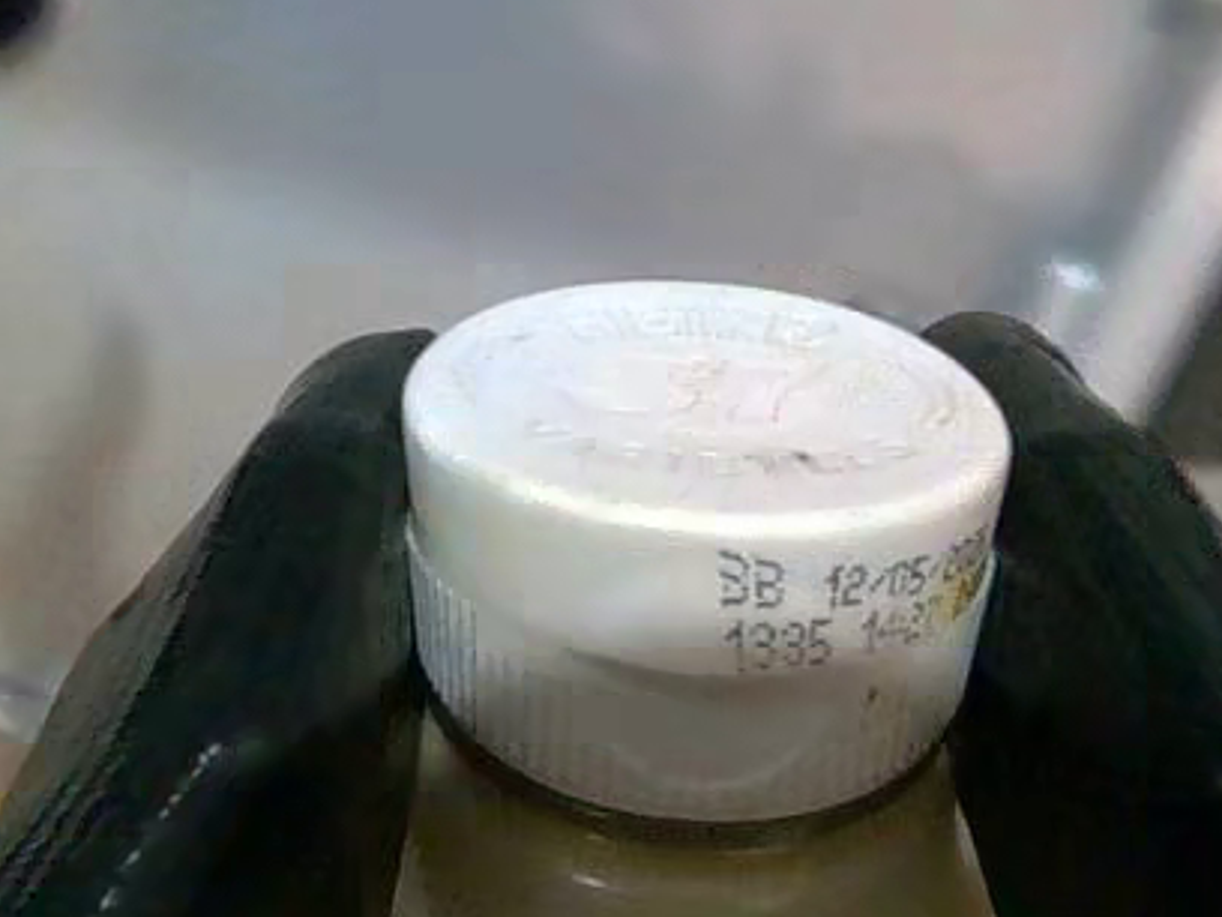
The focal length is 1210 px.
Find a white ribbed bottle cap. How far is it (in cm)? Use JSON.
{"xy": [708, 504], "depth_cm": 6.1}
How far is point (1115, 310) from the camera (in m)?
0.20
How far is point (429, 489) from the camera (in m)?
0.07
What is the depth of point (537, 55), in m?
0.22
